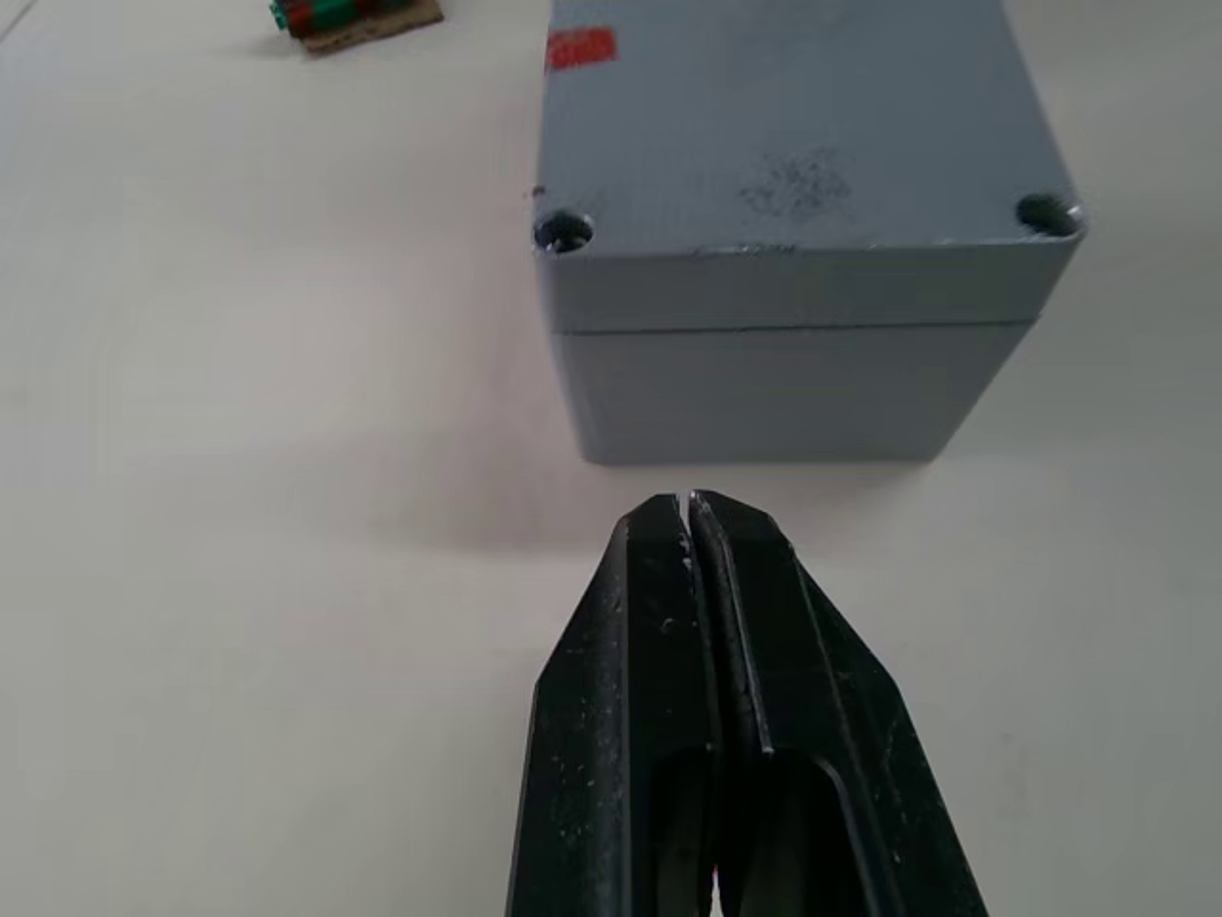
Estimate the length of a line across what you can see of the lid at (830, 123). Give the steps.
Physical size ≈ 7.3 cm
Endpoints: (542, 131), (1041, 118)
Size in pixels = √((1041 − 542)² + (131 − 118)²) = 499 px
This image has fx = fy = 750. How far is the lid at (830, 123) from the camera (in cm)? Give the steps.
Depth = focal length × physical size ÷ size in pixels = 750 × 7.3 ÷ 499 = 11.0 cm
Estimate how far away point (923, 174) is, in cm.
10.3
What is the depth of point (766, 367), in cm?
11.9
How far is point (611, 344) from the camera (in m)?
0.12
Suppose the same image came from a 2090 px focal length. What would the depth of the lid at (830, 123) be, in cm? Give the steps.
Depth = focal length × physical size ÷ size in pixels = 2090 × 7.3 ÷ 499 = 30.6 cm
